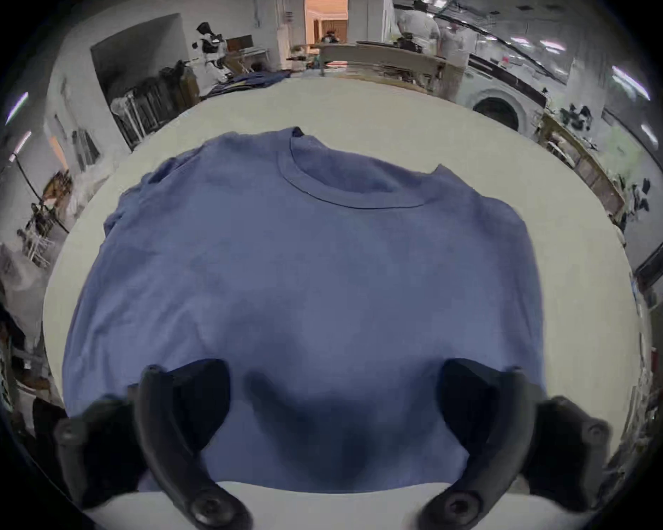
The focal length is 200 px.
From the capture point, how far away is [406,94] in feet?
1.524

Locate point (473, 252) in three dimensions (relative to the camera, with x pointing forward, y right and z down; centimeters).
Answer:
(14.6, 12.2, -1.1)

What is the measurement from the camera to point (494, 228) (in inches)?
5.97

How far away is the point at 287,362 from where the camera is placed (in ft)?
0.385

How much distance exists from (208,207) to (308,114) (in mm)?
265

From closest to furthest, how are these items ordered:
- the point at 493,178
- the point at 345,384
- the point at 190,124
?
the point at 345,384 → the point at 493,178 → the point at 190,124

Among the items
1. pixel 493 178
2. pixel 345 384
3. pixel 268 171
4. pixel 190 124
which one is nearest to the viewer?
pixel 345 384

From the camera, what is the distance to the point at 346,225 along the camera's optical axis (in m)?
0.158

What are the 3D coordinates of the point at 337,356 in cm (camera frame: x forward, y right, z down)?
(11.8, 0.4, 5.8)

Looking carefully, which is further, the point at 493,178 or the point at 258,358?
the point at 493,178

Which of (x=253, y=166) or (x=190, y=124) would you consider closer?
(x=253, y=166)

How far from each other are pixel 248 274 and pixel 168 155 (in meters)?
0.334

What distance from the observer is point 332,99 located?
360 millimetres

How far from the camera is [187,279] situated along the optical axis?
14.0 centimetres

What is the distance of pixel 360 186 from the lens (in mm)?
174

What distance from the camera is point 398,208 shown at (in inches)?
6.45

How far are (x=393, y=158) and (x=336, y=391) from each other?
0.253m

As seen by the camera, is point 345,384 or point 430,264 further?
point 430,264

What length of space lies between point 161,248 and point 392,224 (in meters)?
0.221

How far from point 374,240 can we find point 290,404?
0.429 ft

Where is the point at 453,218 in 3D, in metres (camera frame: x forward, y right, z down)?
(0.158, 0.110, -0.042)

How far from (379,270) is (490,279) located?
0.334 feet

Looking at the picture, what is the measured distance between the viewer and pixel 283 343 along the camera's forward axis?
0.400ft
